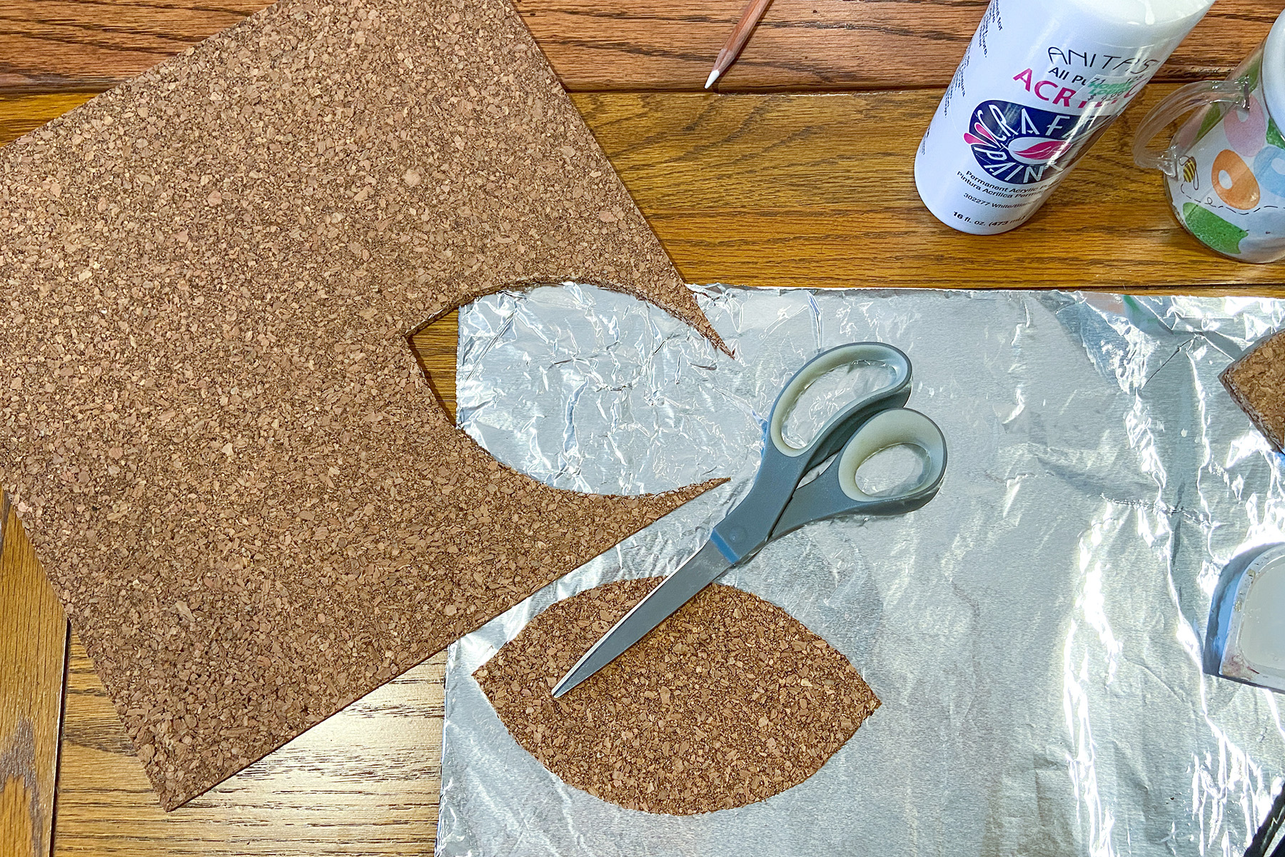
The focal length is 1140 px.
Question: Determine the length of the scissors blade at pixel [648, 614]. Use mm. Roughly is fine.
Answer: roughly 99mm

Question: Estimate the mug handle at pixel [1176, 111]'s real width, not how big it looks in the image. Use mm. Roughly is fine.
Answer: roughly 35mm

Question: gripper aperture needed for the gray scissors handle at pixel [809, 455]? Use mm. Roughly is fine.
Answer: roughly 50mm

